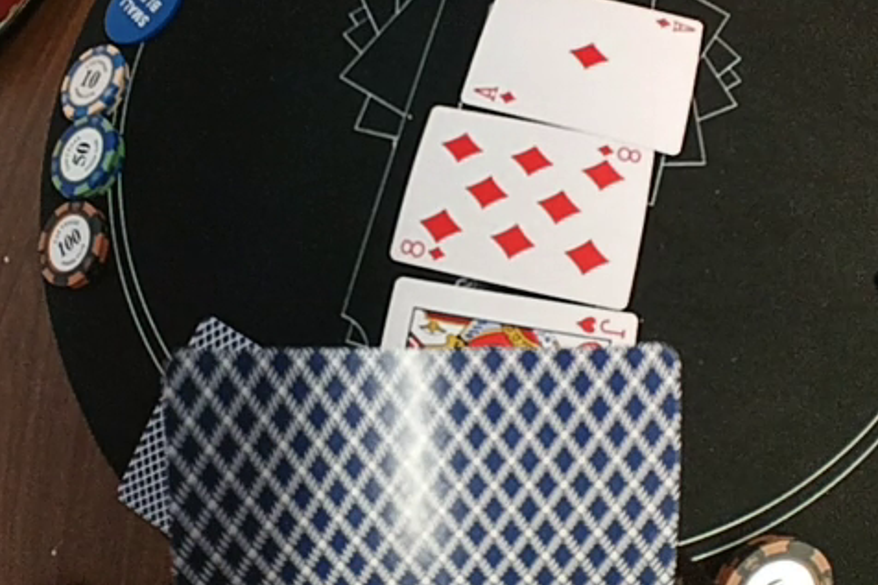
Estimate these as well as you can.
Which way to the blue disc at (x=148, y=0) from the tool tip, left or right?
Left
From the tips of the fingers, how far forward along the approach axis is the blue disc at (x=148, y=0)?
239 mm
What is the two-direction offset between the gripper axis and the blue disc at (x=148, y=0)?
151 mm to the left, 79 mm up
